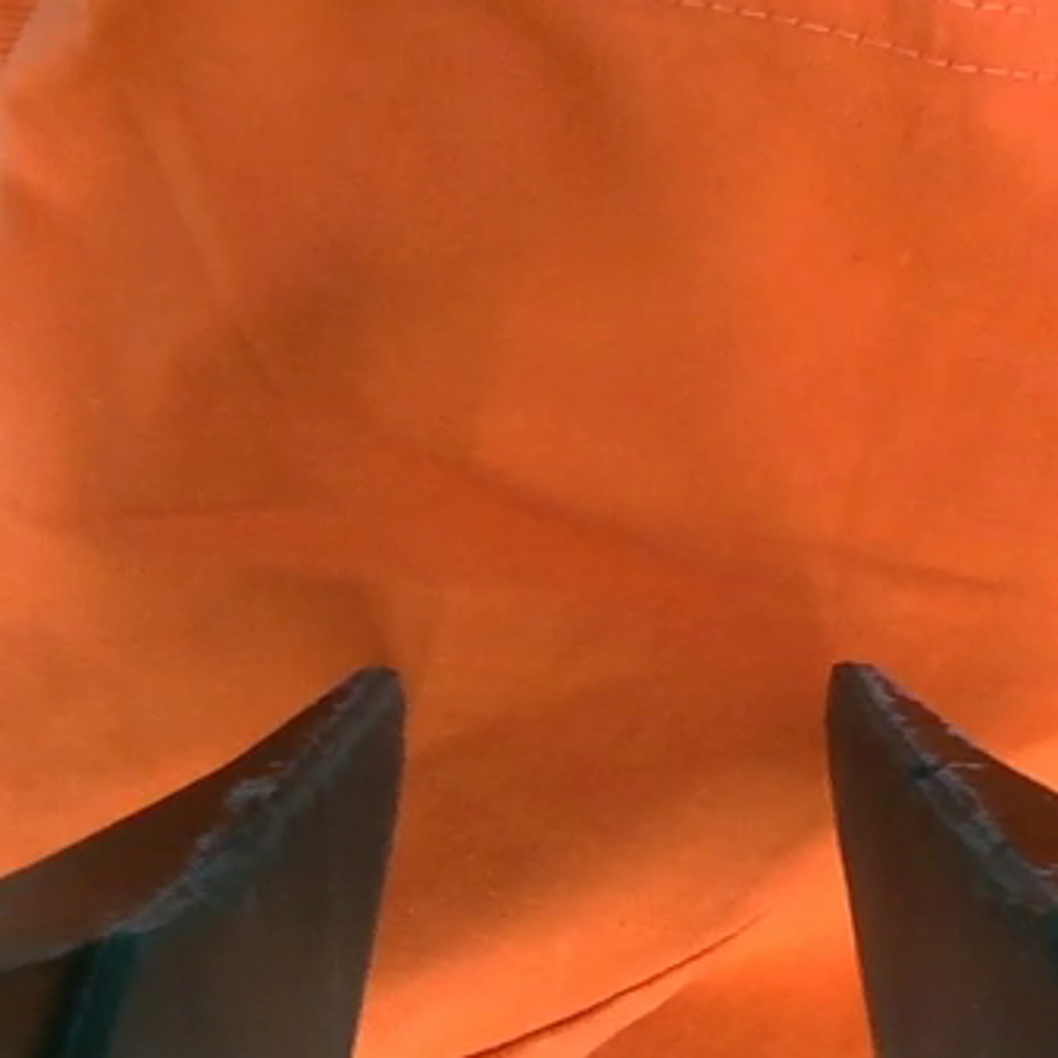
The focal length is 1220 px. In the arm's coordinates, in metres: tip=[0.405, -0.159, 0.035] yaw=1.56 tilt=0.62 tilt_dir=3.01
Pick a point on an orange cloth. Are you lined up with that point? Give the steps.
Orange cloth: pixel (608, 261)
Spot straight below the gripper: (604, 654)
Offset right in the picture ≈ 0.001 m
Offset up in the picture ≈ 0.050 m
Picture right, in the arm's axes = (cos(yaw), sin(yaw)) = (cos(1.56), sin(1.56)) = (0.011, 1.000)
Picture up, in the arm's axes = (-sin(yaw), cos(yaw)) = (-1.000, 0.011)
Move = offset right · picture right + offset up · picture up = 0.001 · (0.011, 1.000) + 0.050 · (-1.000, 0.011) = (-0.050, 0.002) m
Goal = tip + move = (0.405, -0.159) + (-0.050, 0.002) = (0.355, -0.157) m
Length of the move = √((-0.050)² + 0.002²) = 0.050 m
Lined up (within 0.02 m)? 0.050 ≥ 0.02, so no
